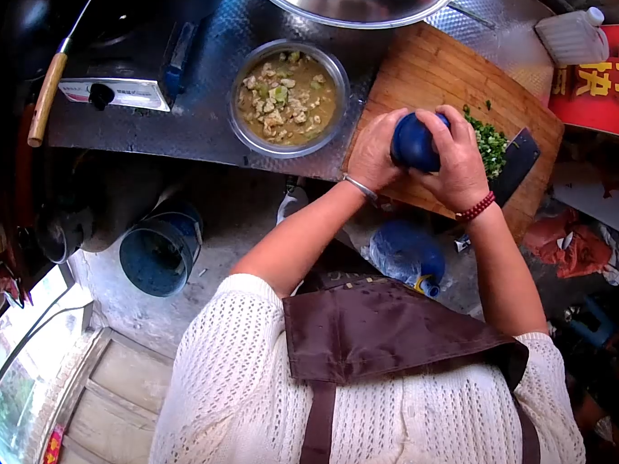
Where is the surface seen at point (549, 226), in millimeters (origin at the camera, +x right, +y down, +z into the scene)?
(1265, -16, 1066)

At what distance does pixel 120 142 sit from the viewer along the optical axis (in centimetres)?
42.5

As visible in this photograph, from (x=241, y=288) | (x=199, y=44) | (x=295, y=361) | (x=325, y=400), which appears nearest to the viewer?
(x=325, y=400)

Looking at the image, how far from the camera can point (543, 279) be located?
147.1cm

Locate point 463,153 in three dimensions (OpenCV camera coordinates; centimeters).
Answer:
(19.0, -9.8, 29.7)

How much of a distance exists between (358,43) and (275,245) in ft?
1.159

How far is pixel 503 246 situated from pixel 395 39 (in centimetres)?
37.0

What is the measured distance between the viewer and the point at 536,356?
0.709 ft

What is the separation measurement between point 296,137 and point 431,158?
20.9 centimetres

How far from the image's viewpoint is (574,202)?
95.1cm

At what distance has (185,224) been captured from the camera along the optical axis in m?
1.039

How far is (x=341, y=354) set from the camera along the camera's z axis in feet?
0.659

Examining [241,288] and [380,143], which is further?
[380,143]

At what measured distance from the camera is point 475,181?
0.302 meters

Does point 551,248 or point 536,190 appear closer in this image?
point 536,190

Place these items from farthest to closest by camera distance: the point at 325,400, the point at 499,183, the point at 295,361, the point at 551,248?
1. the point at 551,248
2. the point at 499,183
3. the point at 295,361
4. the point at 325,400

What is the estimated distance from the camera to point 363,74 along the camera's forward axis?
15.98 inches

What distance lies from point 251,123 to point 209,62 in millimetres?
145

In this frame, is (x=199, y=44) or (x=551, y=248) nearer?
(x=199, y=44)

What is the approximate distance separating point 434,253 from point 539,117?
668mm

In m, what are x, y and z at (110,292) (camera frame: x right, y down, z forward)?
(-1.265, 0.385, 1.384)

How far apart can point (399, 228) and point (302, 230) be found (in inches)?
31.78

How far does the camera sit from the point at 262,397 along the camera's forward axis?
0.185 metres
